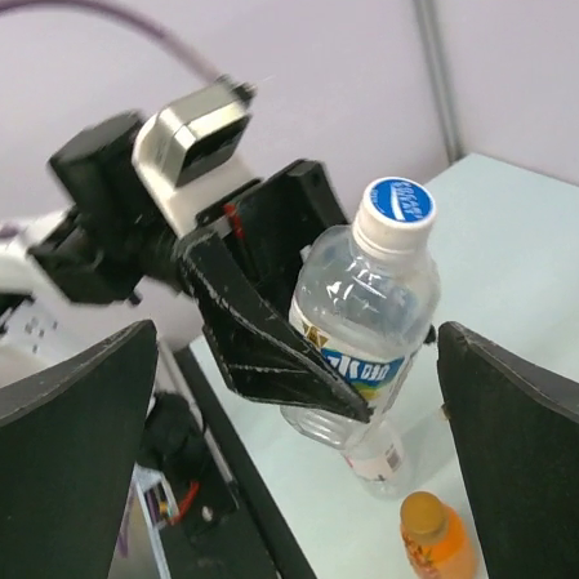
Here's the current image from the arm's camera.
Question: In a depth map where nearer surfaces are rendered brighter, which of the white cap @ (395, 217) or the orange-brown cap @ (421, 511) would appear brighter?
(A) the white cap
(B) the orange-brown cap
Answer: (A)

Question: If the photo is cropped starting at the lower edge, would the orange bottle @ (436, 539) be removed before the blue-labelled bottle @ (366, 294)?
(A) yes
(B) no
Answer: (A)

Question: When painting this scene from back to front, would the orange-brown cap @ (421, 511) be painted before the blue-labelled bottle @ (366, 294)?
(A) no
(B) yes
Answer: (B)

Question: If only the orange bottle @ (436, 539) can be moved, which way, left or right, should it go in the camera image to line up with the gripper?
(A) left
(B) right
Answer: (A)

Question: In a coordinate system for this image where y increases upward, would the white cap @ (395, 217) get a lower y value than the orange-brown cap @ (421, 511)?
(A) no
(B) yes
Answer: (A)

Question: Moving sideways, through which edge could the white cap @ (395, 217) leave the frame only after the longer trip: right or left?
(A) left
(B) right
Answer: (A)

